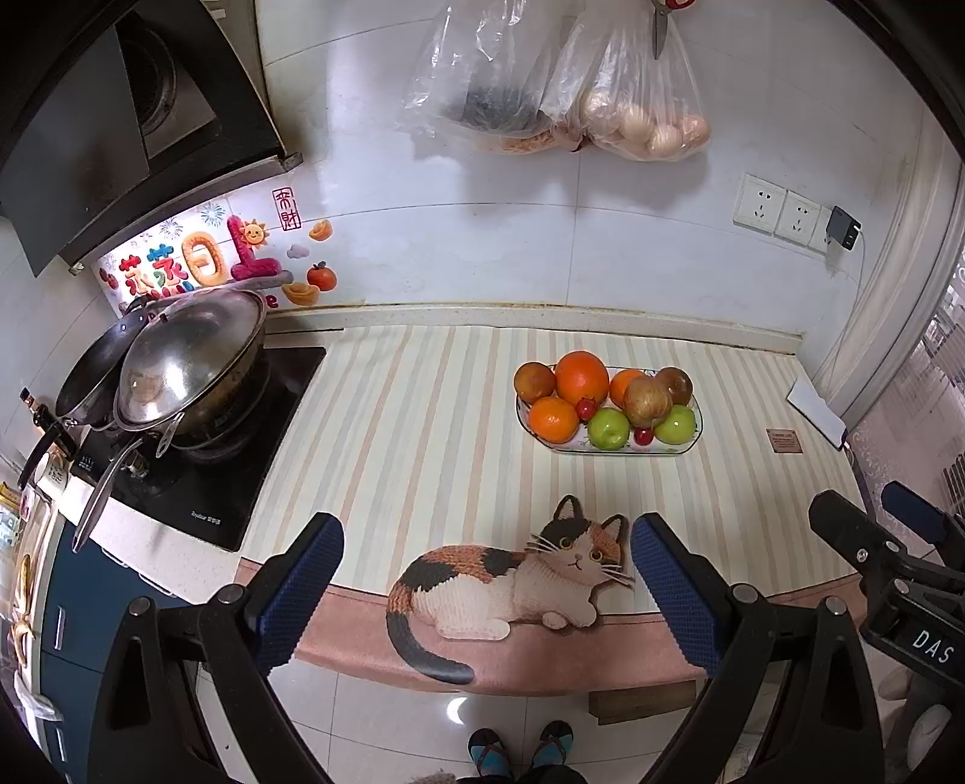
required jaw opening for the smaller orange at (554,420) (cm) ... 6.5
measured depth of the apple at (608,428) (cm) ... 44.3
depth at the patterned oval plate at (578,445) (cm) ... 48.4
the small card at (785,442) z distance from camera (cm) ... 47.2
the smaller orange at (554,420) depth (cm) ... 45.5
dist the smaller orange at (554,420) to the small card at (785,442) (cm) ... 42.4
